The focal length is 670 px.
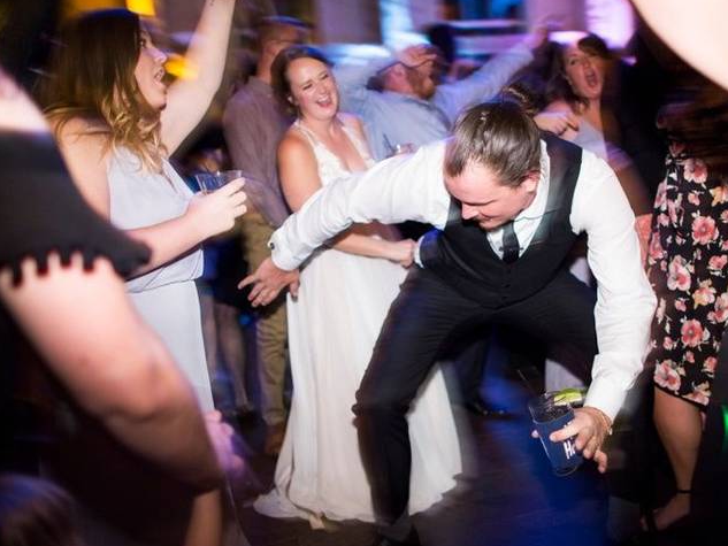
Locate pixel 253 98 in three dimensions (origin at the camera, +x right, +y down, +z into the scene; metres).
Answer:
(-0.51, -0.81, 3.15)

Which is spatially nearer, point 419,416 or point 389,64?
point 419,416

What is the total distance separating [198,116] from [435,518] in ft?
5.13

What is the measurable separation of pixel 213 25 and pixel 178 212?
0.62m

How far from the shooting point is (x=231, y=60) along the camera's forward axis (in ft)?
12.3

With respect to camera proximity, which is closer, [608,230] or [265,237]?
[608,230]

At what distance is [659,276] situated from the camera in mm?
2008

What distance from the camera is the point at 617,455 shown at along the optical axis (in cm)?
203

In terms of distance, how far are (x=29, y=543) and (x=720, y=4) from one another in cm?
116

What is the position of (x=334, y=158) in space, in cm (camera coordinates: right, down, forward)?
(-11, -43, 251)

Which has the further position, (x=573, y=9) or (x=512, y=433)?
(x=573, y=9)

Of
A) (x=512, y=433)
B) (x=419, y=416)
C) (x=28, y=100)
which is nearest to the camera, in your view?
(x=28, y=100)

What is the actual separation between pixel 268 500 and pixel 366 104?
1992mm

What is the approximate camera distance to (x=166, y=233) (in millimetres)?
1611

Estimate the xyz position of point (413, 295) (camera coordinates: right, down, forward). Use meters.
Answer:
(0.16, 0.07, 2.13)

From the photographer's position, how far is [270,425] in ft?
10.3

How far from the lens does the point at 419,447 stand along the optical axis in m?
2.45

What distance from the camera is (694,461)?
205 centimetres

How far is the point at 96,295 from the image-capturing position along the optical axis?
2.50ft

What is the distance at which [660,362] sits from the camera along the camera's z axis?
1987 millimetres

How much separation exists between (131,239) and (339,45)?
826cm

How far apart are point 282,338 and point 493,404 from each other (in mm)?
1063

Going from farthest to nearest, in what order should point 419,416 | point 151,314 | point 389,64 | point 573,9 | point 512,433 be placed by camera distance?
1. point 573,9
2. point 389,64
3. point 512,433
4. point 419,416
5. point 151,314
